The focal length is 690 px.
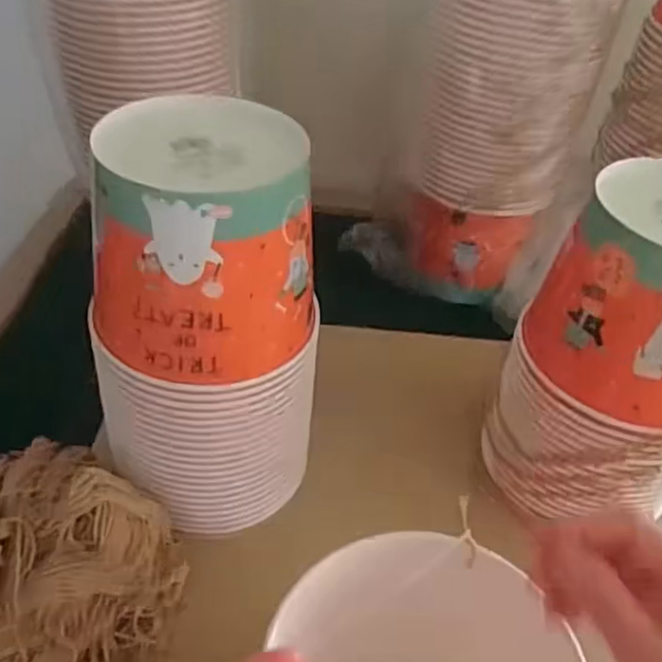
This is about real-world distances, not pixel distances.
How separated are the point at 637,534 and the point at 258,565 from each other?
0.40 meters

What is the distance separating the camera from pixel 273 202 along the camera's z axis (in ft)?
1.32

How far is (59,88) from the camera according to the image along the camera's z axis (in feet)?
2.07

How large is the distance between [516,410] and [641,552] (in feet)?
0.97

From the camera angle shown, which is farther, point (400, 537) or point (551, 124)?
point (551, 124)

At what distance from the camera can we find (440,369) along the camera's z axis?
684 mm

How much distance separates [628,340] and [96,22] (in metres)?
0.48

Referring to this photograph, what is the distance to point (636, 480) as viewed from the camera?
19.99 inches

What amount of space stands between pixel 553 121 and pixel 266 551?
1.562 ft

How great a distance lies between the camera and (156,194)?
373 millimetres

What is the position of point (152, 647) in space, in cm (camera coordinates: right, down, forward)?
(-12.0, 21.3, 46.8)

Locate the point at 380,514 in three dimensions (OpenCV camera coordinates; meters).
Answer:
(0.048, 0.179, 0.676)

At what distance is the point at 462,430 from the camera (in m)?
0.69

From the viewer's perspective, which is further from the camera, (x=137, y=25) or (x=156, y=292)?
(x=137, y=25)

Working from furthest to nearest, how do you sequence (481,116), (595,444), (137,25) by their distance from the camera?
(481,116)
(137,25)
(595,444)

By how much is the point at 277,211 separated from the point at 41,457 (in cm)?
28.7

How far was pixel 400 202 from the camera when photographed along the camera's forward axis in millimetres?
778

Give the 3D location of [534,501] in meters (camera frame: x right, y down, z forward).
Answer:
(0.167, 0.140, 0.570)

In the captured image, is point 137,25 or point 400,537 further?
point 137,25

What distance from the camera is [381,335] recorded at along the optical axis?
26.26 inches

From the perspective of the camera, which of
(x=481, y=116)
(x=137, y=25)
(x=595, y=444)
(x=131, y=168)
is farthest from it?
(x=481, y=116)

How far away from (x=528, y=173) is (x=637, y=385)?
29.1 cm

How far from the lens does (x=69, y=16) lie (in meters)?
0.57
